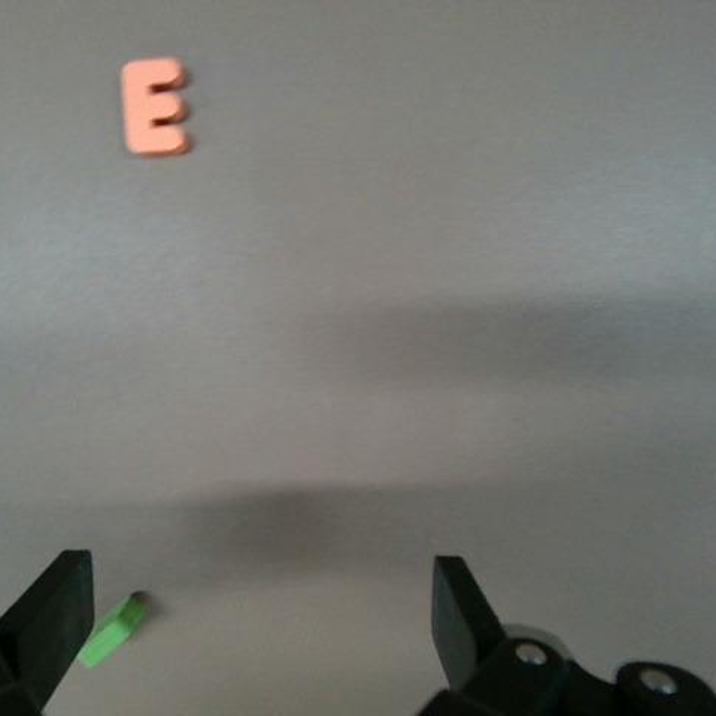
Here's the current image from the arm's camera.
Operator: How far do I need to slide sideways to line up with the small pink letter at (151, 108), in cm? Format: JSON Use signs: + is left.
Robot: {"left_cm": 4.4}
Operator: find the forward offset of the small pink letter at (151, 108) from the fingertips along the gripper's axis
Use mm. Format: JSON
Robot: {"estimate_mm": 60}
